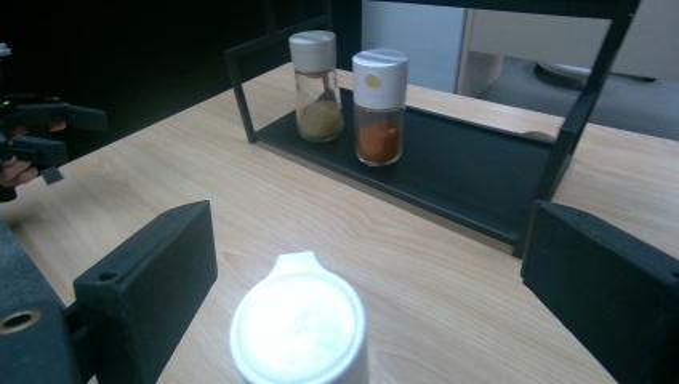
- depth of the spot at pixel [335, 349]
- It's roughly 13.0 centimetres from the lens.
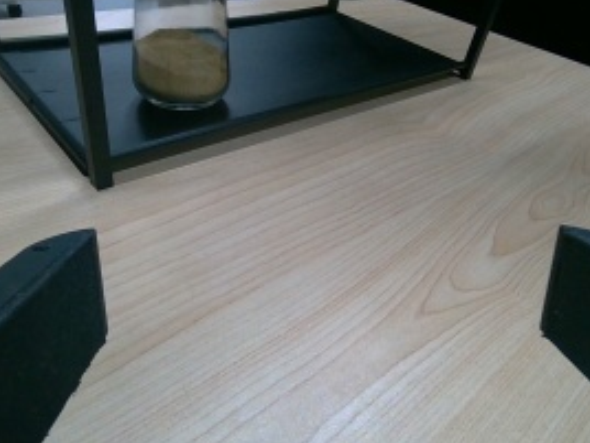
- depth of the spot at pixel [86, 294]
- It's roughly 8.4 centimetres from the lens.
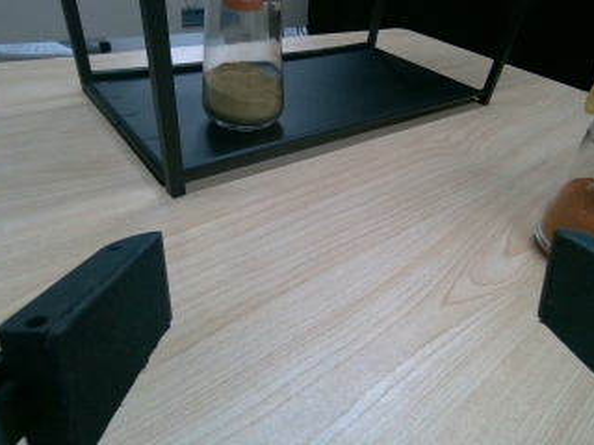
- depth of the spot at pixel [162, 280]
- It's roughly 9.1 centimetres from the lens.
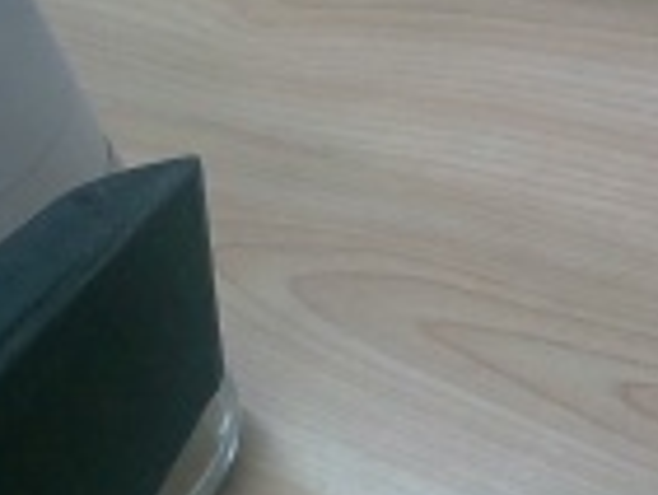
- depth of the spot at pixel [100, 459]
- It's roughly 7.9 centimetres from the lens.
